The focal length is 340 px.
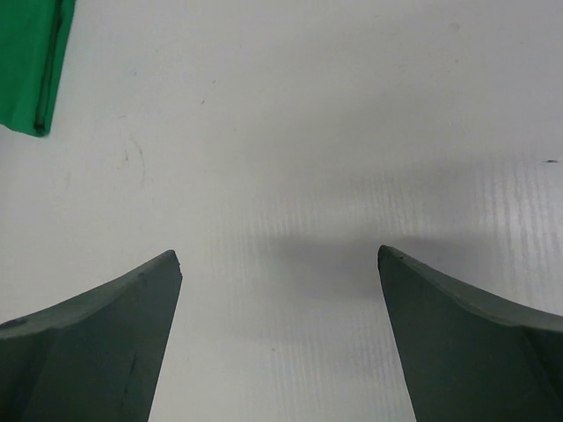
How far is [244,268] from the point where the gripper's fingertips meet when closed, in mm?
90

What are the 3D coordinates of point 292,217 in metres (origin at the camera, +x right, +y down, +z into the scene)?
(0.009, 0.002, 0.220)

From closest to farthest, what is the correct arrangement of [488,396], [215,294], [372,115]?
1. [488,396]
2. [372,115]
3. [215,294]

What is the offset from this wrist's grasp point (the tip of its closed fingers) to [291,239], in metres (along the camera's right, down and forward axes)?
(0.010, -0.002, 0.071)

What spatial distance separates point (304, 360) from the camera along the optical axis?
21.8cm

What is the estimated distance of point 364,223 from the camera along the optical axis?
20.0 cm

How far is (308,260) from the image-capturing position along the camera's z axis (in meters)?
0.215

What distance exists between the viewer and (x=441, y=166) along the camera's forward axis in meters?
0.182

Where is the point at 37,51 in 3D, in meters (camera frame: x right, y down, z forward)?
(-0.226, -0.153, 0.319)

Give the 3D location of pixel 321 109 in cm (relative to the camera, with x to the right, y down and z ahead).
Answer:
(2.7, -6.6, 21.3)

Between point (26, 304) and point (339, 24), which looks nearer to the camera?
point (339, 24)

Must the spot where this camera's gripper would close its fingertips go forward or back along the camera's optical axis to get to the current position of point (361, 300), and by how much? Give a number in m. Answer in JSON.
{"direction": "forward", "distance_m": 0.050}

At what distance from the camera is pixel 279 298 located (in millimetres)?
223

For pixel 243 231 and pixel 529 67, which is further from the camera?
pixel 243 231

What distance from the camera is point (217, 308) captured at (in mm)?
246

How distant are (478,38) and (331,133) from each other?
0.298 feet

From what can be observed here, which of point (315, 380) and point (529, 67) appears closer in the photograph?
point (529, 67)

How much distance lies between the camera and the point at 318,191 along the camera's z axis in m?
0.213

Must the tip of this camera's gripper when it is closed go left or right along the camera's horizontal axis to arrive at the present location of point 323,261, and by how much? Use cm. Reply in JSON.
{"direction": "right", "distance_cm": 2.9}

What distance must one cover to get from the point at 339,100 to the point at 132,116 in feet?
0.588

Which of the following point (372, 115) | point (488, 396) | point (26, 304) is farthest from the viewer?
point (26, 304)

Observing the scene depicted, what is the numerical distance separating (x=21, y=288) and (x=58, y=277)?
2.44 inches

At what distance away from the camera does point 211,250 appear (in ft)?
0.812

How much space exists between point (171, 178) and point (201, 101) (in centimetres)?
6.3

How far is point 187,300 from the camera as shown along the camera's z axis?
0.261m

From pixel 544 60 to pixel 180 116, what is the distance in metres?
0.228

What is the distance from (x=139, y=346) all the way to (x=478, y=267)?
0.532 ft
